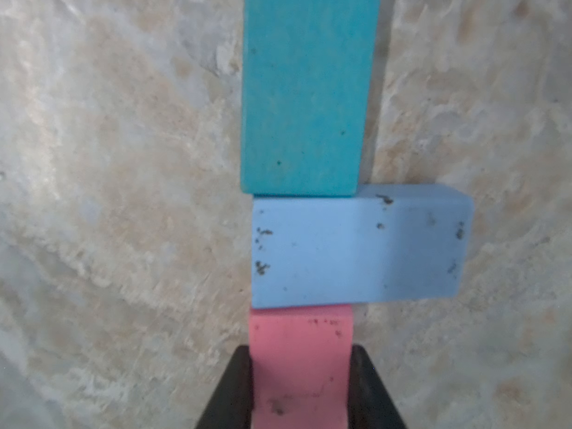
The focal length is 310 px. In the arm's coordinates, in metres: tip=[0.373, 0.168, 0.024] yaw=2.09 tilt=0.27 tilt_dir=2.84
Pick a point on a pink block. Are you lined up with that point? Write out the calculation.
Pink block: at (300, 370)
Going straight down, the gripper lands at: (306, 364)
Gap right in the image ~ -0.003 m
Gap up in the image ~ 0.003 m
Image right, in the arm's axes = (cos(yaw), sin(yaw)) = (cos(2.09), sin(2.09)) = (-0.496, 0.868)
Image up, in the arm's axes = (-sin(yaw), cos(yaw)) = (-0.868, -0.496)
Move = gap right * image right + gap up * image up = -0.003 * (-0.496, 0.868) + 0.003 * (-0.868, -0.496) = (-0.001, -0.004) m
New position = tip + move = (0.373, 0.168) + (-0.001, -0.004) = (0.372, 0.164) m
Length of the move = sqrt((-0.001)**2 + (-0.004)**2) = 0.004 m
Lined up (within 0.02 m)? 0.004 < 0.02, so yes
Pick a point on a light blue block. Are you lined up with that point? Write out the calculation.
Light blue block: at (360, 245)
Going straight down, the gripper lands at: (306, 364)
Gap right in the image ~ 0.014 m
Gap up in the image ~ 0.037 m
Image right, in the arm's axes = (cos(yaw), sin(yaw)) = (cos(2.09), sin(2.09)) = (-0.496, 0.868)
Image up, in the arm's axes = (-sin(yaw), cos(yaw)) = (-0.868, -0.496)
Move = gap right * image right + gap up * image up = 0.014 * (-0.496, 0.868) + 0.037 * (-0.868, -0.496) = (-0.039, -0.006) m
New position = tip + move = (0.373, 0.168) + (-0.039, -0.006) = (0.334, 0.162) m
Length of the move = sqrt((-0.039)**2 + (-0.006)**2) = 0.039 m
Lined up (within 0.02 m)? 0.039 >= 0.02, so no
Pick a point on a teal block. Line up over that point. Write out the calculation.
Teal block: at (307, 52)
Going straight down, the gripper lands at: (306, 364)
Gap right in the image ~ -0.001 m
Gap up in the image ~ 0.082 m
Image right, in the arm's axes = (cos(yaw), sin(yaw)) = (cos(2.09), sin(2.09)) = (-0.496, 0.868)
Image up, in the arm's axes = (-sin(yaw), cos(yaw)) = (-0.868, -0.496)
Move = gap right * image right + gap up * image up = -0.001 * (-0.496, 0.868) + 0.082 * (-0.868, -0.496) = (-0.071, -0.042) m
New position = tip + move = (0.373, 0.168) + (-0.071, -0.042) = (0.302, 0.126) m
Length of the move = sqrt((-0.071)**2 + (-0.042)**2) = 0.082 m
Lined up before the move (within 0.02 m)? 0.082 >= 0.02, so no
